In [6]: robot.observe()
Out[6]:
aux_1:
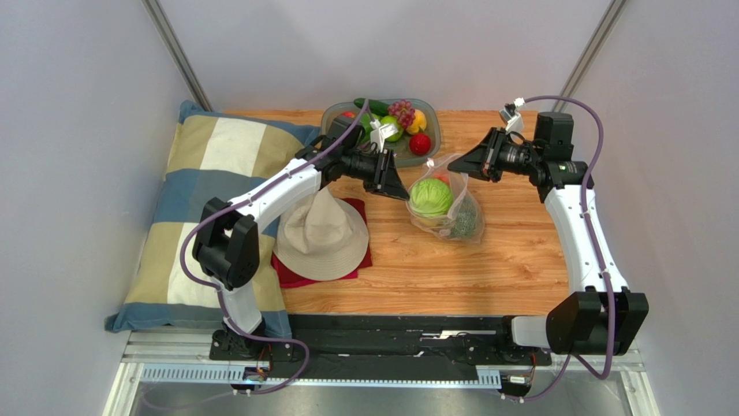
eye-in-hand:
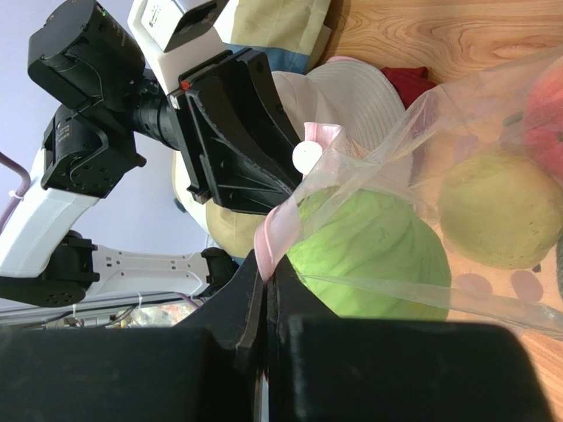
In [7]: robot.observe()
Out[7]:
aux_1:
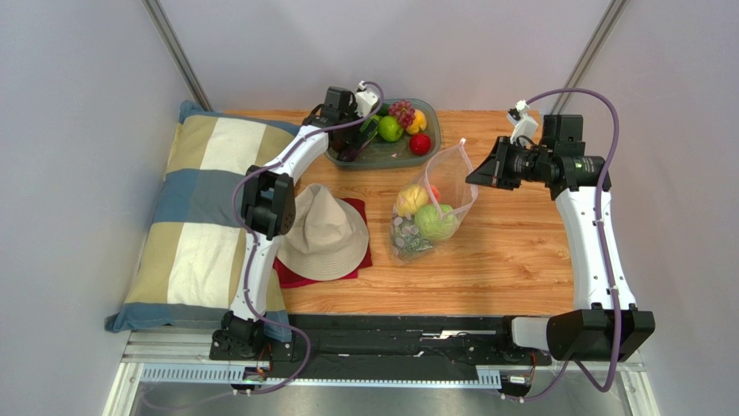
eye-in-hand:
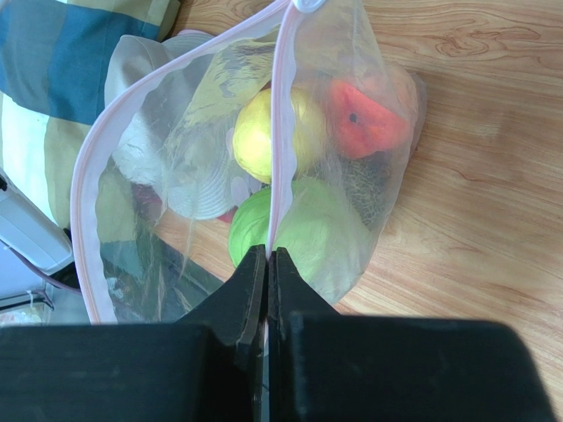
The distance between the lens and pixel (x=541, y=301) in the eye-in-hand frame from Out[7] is 0.337m.
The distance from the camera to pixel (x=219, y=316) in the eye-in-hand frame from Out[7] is 0.081m.
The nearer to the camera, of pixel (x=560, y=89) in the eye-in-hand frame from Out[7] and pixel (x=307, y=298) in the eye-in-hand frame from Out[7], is pixel (x=307, y=298) in the eye-in-hand frame from Out[7].
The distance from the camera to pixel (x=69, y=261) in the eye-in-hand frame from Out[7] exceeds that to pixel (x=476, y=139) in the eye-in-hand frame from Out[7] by 0.205m.
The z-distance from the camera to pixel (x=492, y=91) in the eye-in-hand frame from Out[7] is 0.347m.
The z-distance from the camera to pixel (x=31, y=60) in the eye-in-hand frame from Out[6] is 0.249m.
